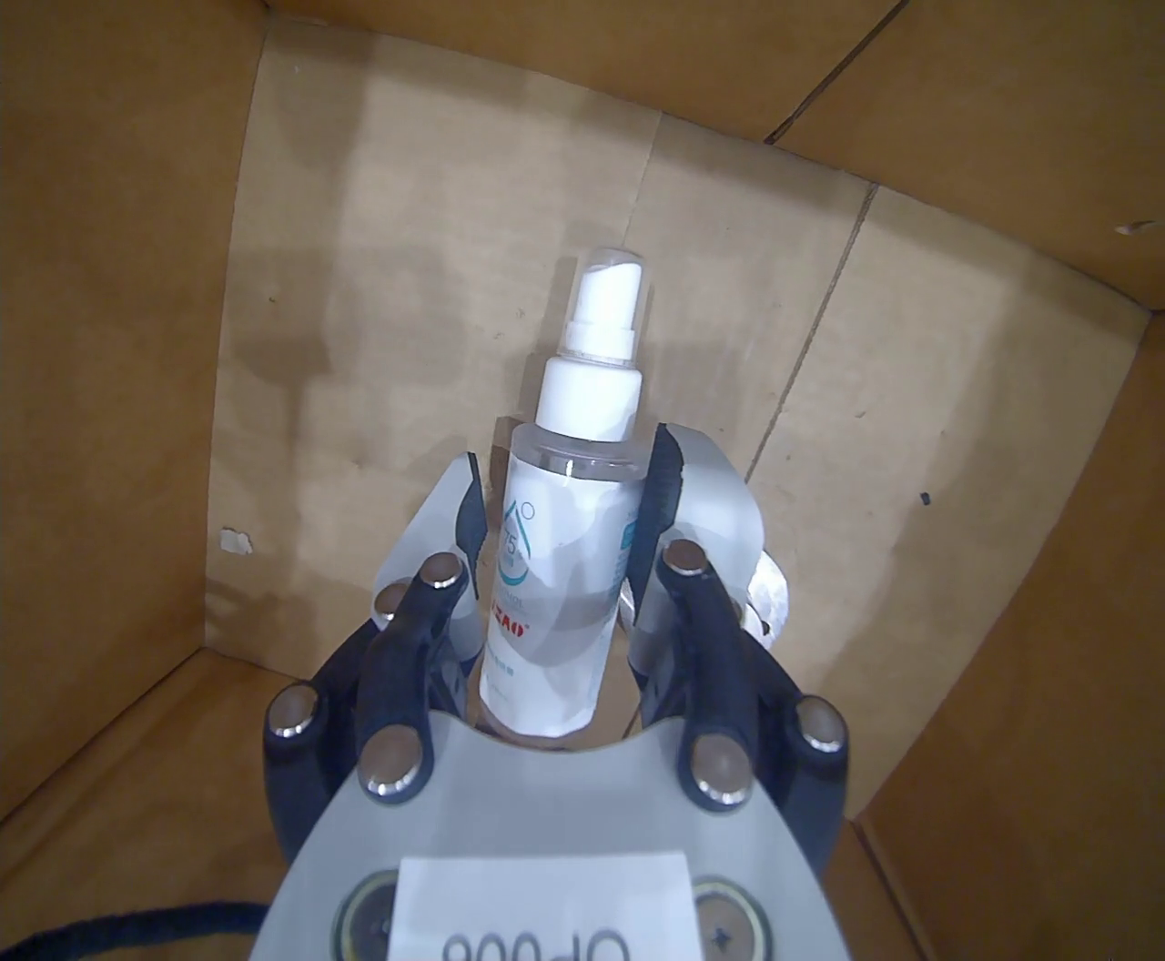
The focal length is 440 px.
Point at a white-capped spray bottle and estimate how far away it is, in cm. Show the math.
Pixel: (576, 465)
Edges: (507, 483), (639, 501)
Apparent span = √((639 - 507)² + (501 - 483)²) = 133 px
Real span ≈ 3.4 cm
Depth = focal length × real span / apparent span = 440 × 3.4 / 133 = 11.2 cm
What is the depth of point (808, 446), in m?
0.14
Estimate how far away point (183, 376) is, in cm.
12.5
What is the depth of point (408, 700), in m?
0.06
